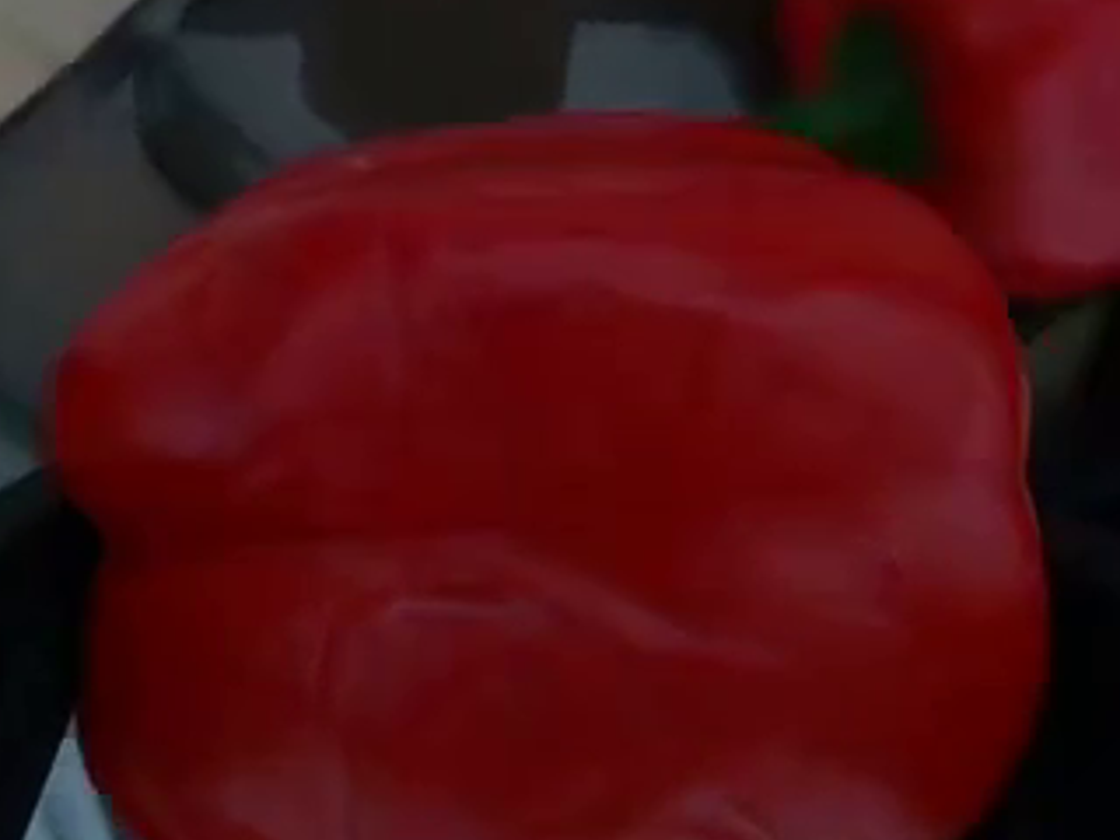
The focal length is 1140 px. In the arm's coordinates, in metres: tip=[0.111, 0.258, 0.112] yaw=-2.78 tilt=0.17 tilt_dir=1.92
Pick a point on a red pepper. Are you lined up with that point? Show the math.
Red pepper: at (551, 516)
Spot straight below the gripper: (507, 505)
Gap right in the image ~ 0.000 m
Gap up in the image ~ 0.020 m
Image right, in the arm's axes = (cos(yaw), sin(yaw)) = (cos(-2.78), sin(-2.78)) = (-0.935, -0.354)
Image up, in the arm's axes = (-sin(yaw), cos(yaw)) = (0.354, -0.935)
Move = gap right * image right + gap up * image up = 0.000 * (-0.935, -0.354) + 0.020 * (0.354, -0.935) = (0.007, -0.019) m
Target = tip + move = (0.111, 0.258) + (0.007, -0.019) = (0.118, 0.239) m
Length of the move = sqrt(0.007**2 + (-0.019)**2) = 0.02025 m
Lined up (within 0.02 m)? 0.02025 >= 0.02, so no
